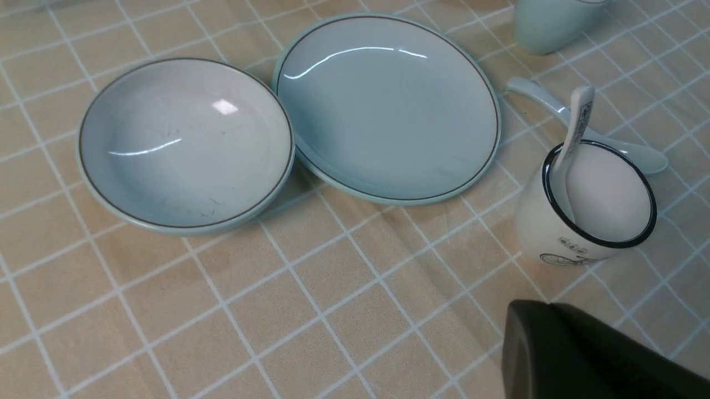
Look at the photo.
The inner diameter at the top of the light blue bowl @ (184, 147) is 12.3 centimeters.
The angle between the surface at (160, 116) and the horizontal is 8°.
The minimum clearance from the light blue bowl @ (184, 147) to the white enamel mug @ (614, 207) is 15.0 centimeters.
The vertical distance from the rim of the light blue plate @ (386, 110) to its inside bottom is 1.3 centimeters.
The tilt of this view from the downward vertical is 30°.
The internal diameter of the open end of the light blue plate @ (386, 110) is 16.5 centimeters.
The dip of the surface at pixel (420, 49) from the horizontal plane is 25°.
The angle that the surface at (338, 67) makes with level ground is 6°.
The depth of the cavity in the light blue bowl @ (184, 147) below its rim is 4.0 centimeters.
